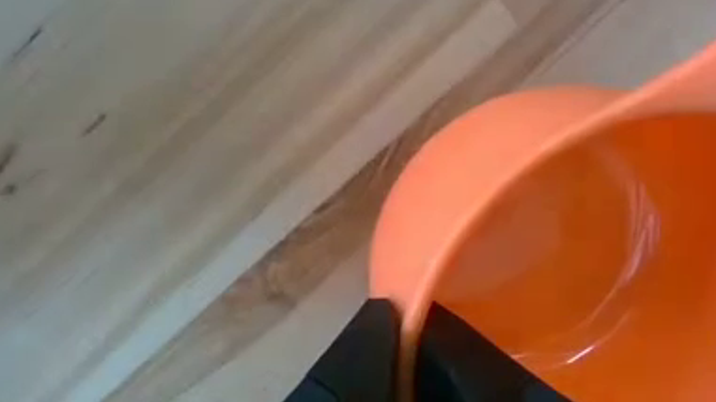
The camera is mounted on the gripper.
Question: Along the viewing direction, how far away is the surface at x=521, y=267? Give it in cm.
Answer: Its depth is about 13.9 cm.

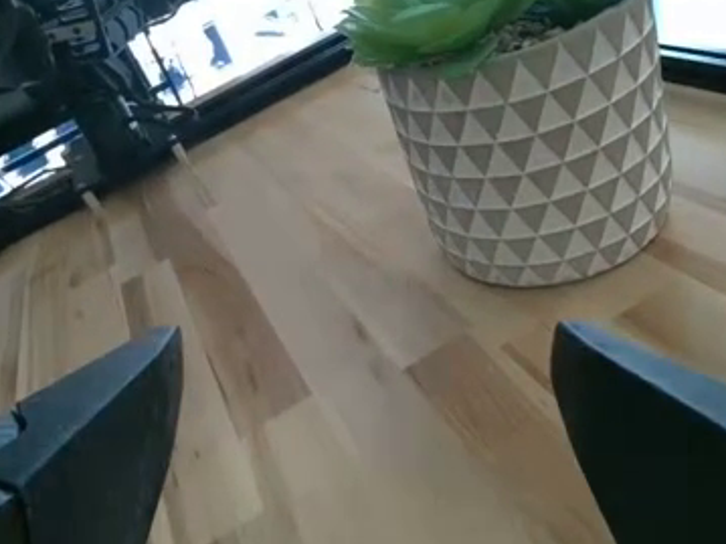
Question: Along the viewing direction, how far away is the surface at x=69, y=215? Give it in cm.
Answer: Its depth is about 68.3 cm.

